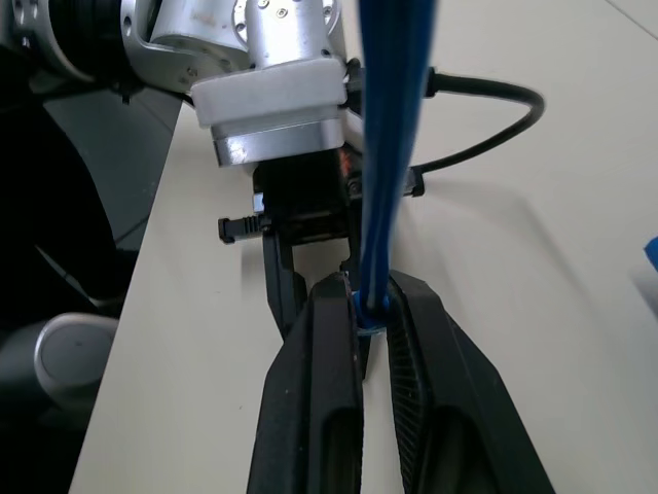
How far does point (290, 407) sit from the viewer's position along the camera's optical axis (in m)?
0.061

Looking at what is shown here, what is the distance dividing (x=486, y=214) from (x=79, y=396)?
1.094ft

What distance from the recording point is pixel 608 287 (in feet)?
0.645

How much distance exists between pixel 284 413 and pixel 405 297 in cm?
3.2

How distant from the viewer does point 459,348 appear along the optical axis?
0.222ft

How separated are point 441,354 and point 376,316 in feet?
0.078

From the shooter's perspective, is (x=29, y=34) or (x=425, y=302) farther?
(x=29, y=34)

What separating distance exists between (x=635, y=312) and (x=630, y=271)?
0.023m

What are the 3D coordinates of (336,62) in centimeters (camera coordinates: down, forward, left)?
(-5.7, 12.3, -0.3)

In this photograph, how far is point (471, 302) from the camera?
0.201m

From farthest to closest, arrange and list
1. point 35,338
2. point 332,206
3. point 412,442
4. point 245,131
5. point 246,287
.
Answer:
point 35,338 > point 246,287 > point 332,206 > point 245,131 > point 412,442

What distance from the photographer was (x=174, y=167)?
0.957ft

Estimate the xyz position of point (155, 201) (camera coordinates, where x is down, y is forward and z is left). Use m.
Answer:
(-0.031, 0.273, 0.115)

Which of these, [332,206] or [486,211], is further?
[486,211]

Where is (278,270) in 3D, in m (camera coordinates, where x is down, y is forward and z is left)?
(0.010, 0.177, 0.021)

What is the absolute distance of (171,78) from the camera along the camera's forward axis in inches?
8.18

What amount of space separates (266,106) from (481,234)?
0.149m

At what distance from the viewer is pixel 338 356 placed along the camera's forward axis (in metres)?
0.066

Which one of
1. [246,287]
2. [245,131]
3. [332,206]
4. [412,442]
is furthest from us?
[246,287]

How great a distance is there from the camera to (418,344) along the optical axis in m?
0.068

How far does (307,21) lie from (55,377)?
31.5cm

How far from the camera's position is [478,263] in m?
0.214

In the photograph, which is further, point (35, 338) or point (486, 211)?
point (35, 338)
